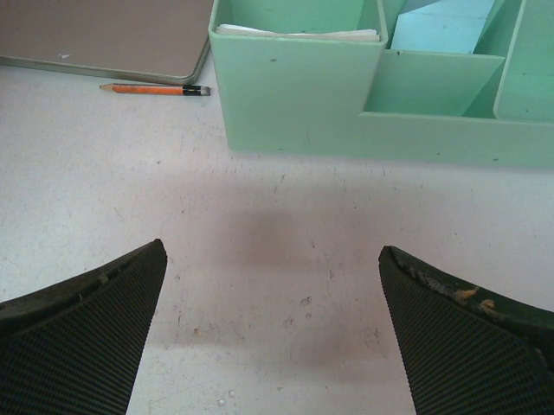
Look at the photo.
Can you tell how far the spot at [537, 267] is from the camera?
8.1in
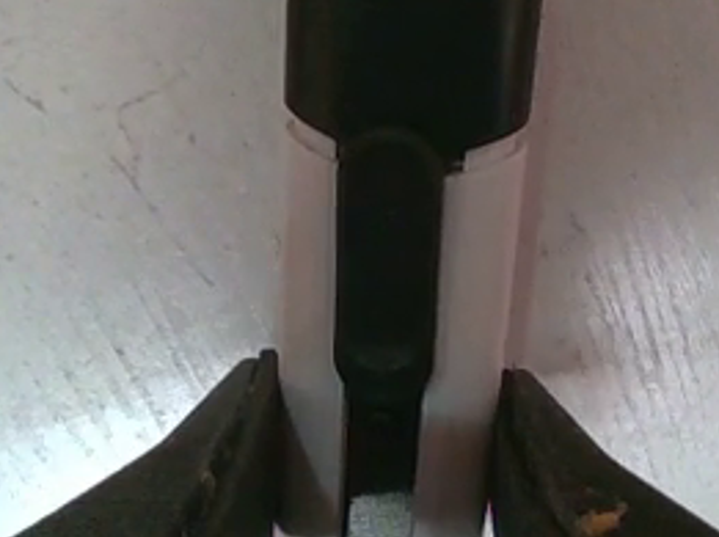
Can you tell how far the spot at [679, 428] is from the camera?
6.2in
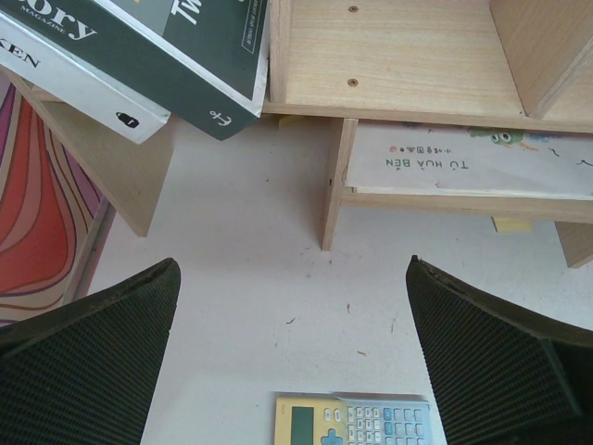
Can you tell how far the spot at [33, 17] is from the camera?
6.6in
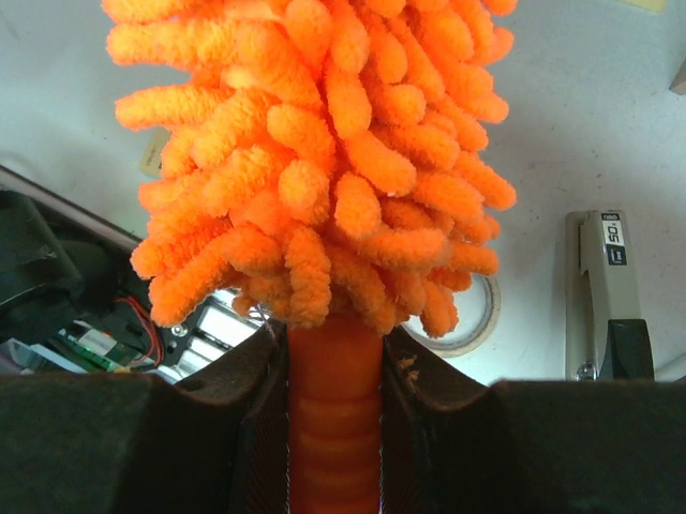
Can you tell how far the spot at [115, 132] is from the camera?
14.6in
